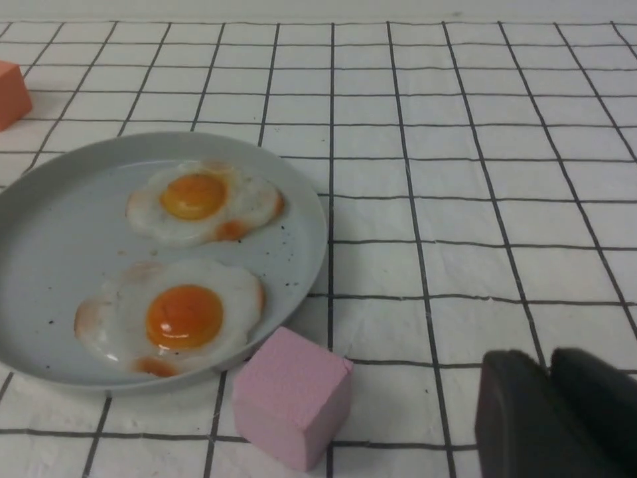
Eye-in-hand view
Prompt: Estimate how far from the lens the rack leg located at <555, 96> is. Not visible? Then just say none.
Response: none

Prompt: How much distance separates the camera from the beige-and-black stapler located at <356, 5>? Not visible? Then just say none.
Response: none

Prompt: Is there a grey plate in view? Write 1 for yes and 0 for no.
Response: 1

